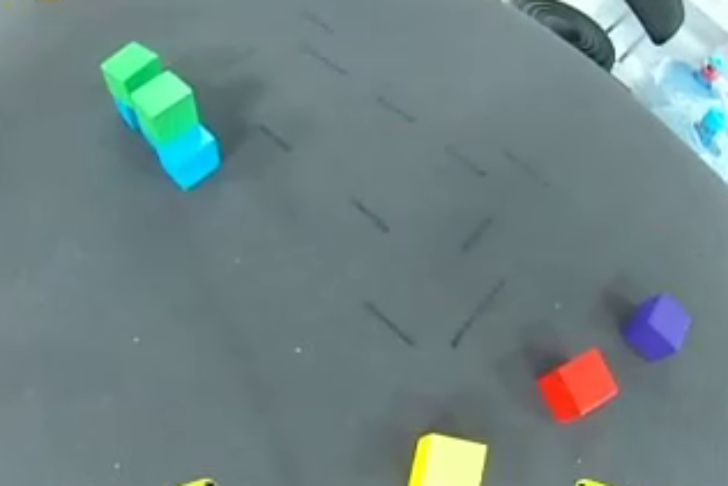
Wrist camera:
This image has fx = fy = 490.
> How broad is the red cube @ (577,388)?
Probably around 44 millimeters.
